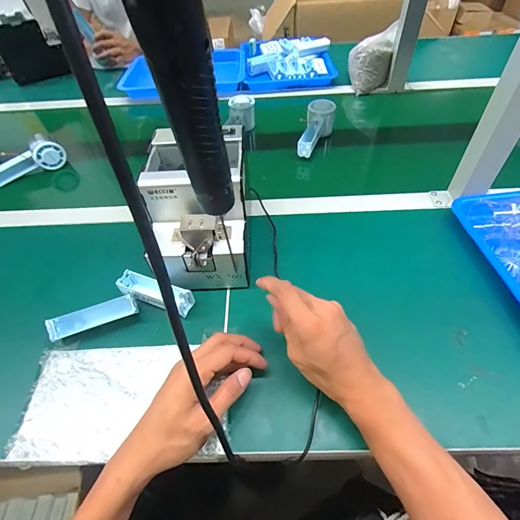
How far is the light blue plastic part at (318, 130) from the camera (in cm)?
67.7
